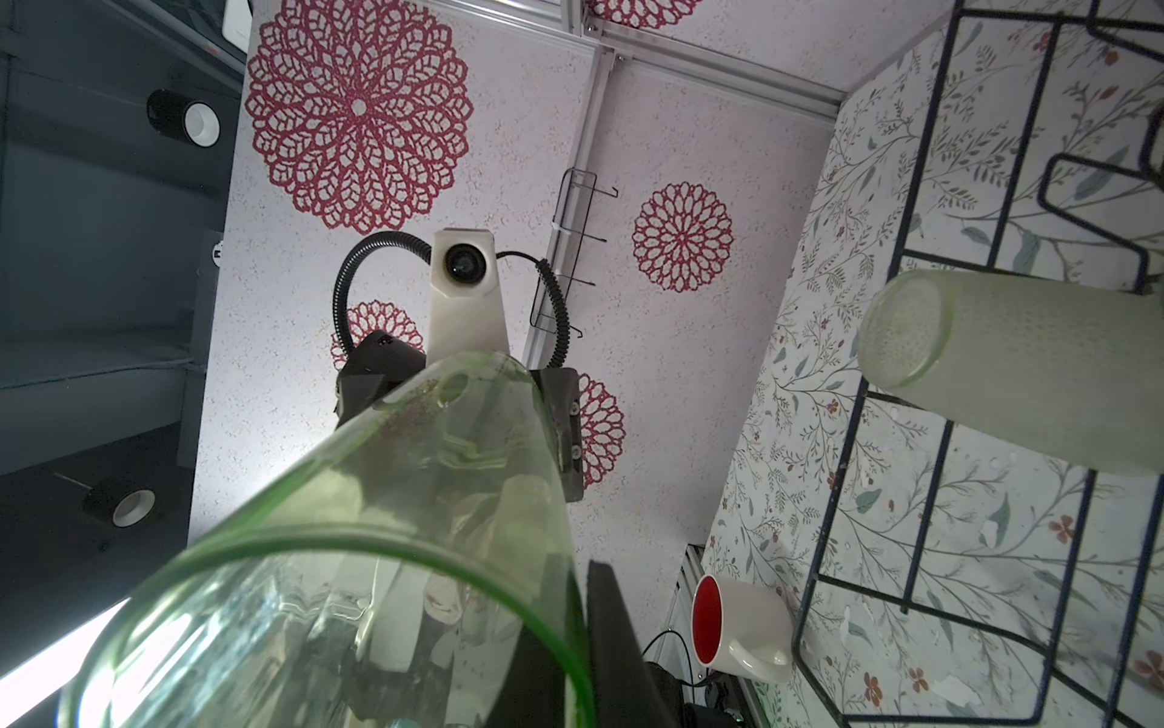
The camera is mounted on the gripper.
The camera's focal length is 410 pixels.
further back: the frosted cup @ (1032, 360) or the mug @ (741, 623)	mug
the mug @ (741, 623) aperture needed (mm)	107
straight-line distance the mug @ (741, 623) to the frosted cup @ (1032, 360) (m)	0.353
